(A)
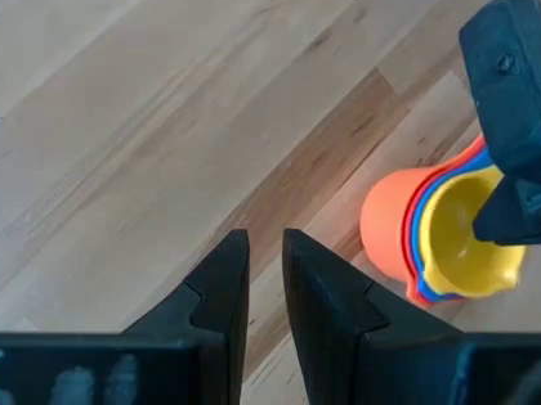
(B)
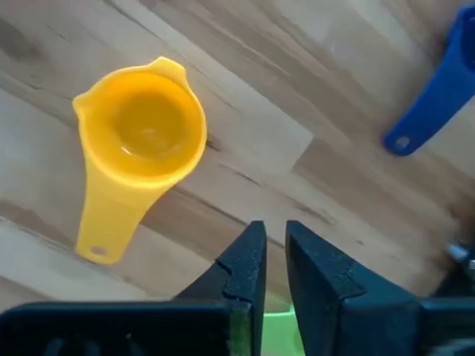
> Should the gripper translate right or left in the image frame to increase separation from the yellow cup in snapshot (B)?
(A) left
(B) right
B
